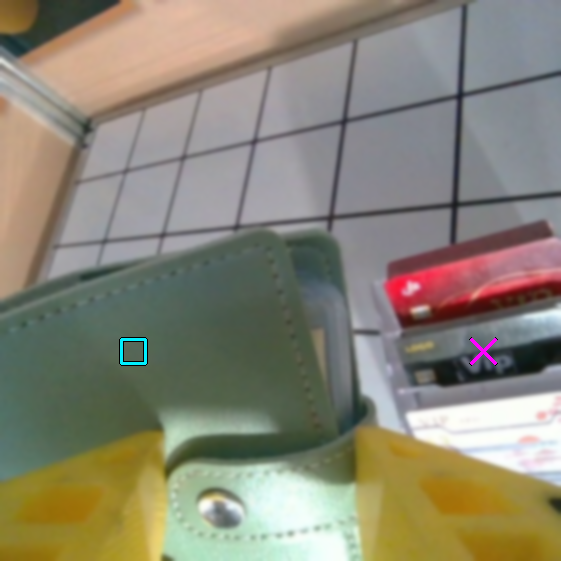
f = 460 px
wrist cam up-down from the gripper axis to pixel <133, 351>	29 millimetres up.
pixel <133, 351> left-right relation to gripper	Left.
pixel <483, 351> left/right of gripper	Right.
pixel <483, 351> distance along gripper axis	142 millimetres.
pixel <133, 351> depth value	76 millimetres.
